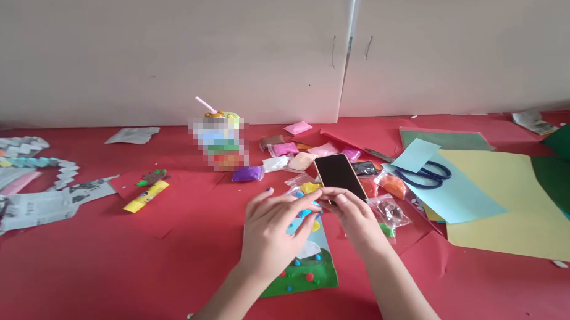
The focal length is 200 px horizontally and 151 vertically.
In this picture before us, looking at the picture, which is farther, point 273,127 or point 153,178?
point 273,127

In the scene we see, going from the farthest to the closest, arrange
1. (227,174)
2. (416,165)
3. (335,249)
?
(227,174) > (416,165) > (335,249)

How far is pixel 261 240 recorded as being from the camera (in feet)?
0.645

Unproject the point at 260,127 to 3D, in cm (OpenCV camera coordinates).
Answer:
(-6.9, -12.6, 61.3)

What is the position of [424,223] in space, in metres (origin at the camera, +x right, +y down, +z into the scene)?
(0.256, 0.153, 0.331)

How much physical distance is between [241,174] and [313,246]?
0.252 m

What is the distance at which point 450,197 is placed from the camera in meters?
0.350

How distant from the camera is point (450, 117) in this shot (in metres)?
0.573

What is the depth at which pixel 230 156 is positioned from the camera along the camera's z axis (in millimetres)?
502

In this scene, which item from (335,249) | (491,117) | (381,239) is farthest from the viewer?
(491,117)

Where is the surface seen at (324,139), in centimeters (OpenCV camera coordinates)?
(10.8, -7.2, 53.6)

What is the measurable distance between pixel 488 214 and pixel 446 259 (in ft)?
0.452

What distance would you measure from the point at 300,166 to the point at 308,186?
78 millimetres

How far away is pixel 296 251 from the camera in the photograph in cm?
21.7

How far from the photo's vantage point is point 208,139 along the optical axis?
0.433 metres

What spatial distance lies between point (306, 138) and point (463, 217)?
1.339ft

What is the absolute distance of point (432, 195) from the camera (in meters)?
0.358

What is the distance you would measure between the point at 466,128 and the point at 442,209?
383 millimetres

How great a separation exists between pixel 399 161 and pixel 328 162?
0.547 ft

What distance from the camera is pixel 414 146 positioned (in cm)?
47.3

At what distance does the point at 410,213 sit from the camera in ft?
1.150

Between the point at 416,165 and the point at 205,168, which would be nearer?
the point at 416,165

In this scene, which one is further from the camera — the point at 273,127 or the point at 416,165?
the point at 273,127
